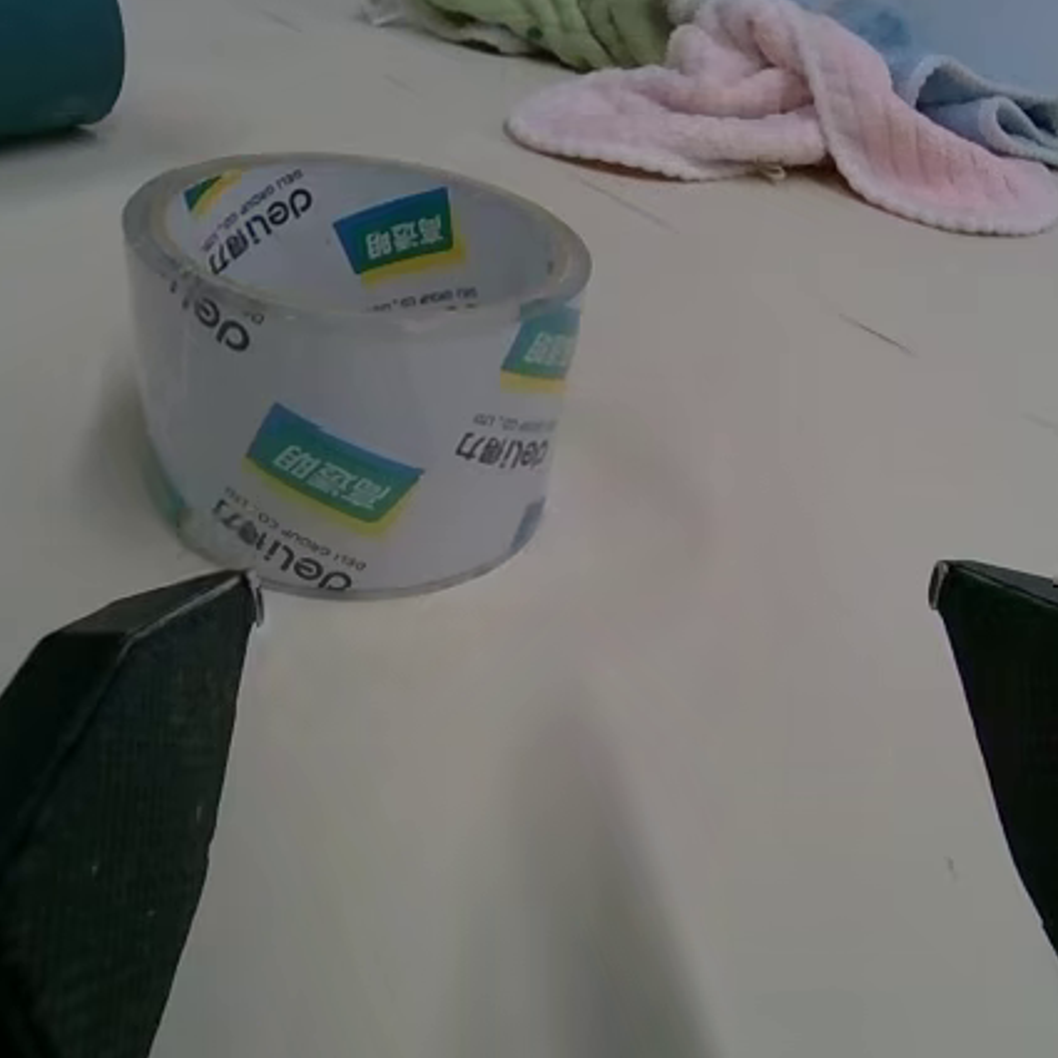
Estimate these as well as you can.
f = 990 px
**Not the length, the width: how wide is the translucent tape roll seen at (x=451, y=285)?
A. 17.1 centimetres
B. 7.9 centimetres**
B.

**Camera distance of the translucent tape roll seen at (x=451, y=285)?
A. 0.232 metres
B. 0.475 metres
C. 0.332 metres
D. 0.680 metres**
A.

